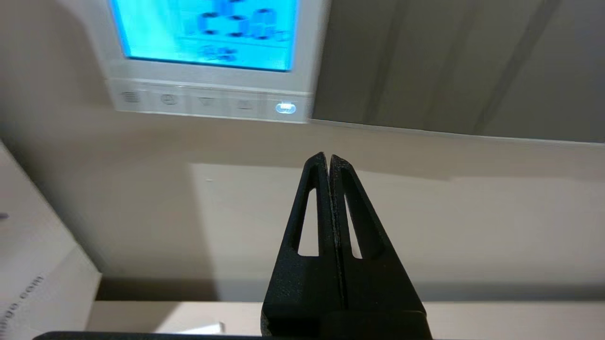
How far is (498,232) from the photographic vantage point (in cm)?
24.5

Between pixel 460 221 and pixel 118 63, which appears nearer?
pixel 118 63

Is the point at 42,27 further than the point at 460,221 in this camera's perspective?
No

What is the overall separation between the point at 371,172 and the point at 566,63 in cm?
10.5

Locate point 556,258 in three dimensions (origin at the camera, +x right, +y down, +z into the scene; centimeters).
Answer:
(23.1, 7.7, 27.7)

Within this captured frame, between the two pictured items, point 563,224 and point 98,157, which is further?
point 563,224

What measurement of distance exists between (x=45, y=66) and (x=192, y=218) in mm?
119

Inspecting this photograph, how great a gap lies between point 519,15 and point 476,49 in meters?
0.02

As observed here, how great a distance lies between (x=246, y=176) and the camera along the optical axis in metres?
0.19

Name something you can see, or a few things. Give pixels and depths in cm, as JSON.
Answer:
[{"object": "buttons", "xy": [208, 102], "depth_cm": 13.4}]

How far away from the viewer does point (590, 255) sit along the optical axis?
275 mm

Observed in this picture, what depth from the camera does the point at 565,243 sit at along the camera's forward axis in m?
0.26

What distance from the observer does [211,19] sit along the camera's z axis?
4.42 inches

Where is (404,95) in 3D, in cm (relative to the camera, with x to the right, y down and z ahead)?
(4.6, -3.6, 13.8)

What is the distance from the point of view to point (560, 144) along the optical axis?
18.3 cm

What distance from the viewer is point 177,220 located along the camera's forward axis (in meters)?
0.22

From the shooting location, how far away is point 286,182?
195mm

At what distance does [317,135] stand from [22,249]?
178 mm
